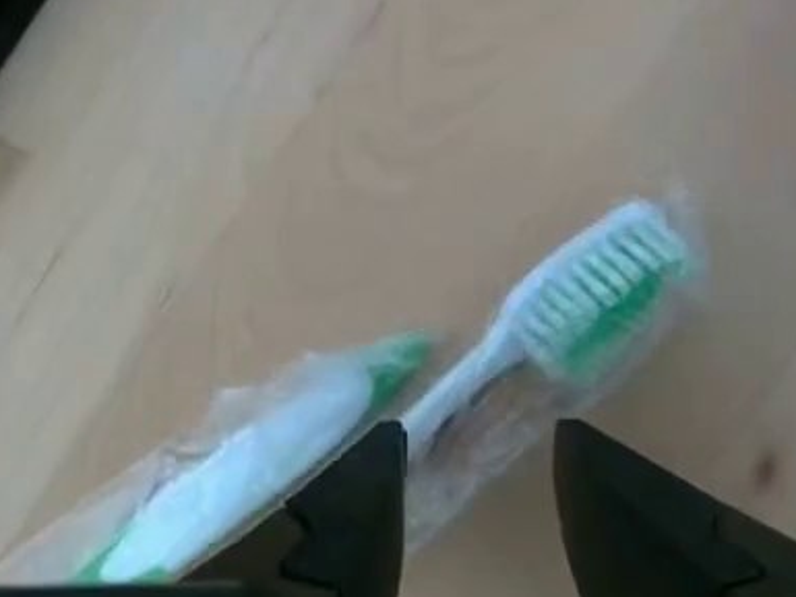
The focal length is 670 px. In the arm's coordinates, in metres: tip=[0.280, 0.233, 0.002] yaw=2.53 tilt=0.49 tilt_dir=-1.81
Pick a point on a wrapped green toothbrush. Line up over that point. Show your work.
Wrapped green toothbrush: at (590, 300)
Where the gripper would land: (475, 443)
Error right in the image ≈ 0.018 m
Error up in the image ≈ 0.023 m
Image right, in the arm's axes = (cos(yaw), sin(yaw)) = (cos(2.53), sin(2.53)) = (-0.819, 0.574)
Image up, in the arm's axes = (-sin(yaw), cos(yaw)) = (-0.574, -0.819)
Move = error right · image right + error up · image up = 0.018 · (-0.819, 0.574) + 0.023 · (-0.574, -0.819) = (-0.028, -0.009) m
Goal = tip + move = (0.280, 0.233) + (-0.028, -0.009) = (0.252, 0.224) m
Distance to move = √((-0.028)² + (-0.009)²) = 0.029 m
Lined up to begin with (within 0.02 m)? 0.029 ≥ 0.02, so no
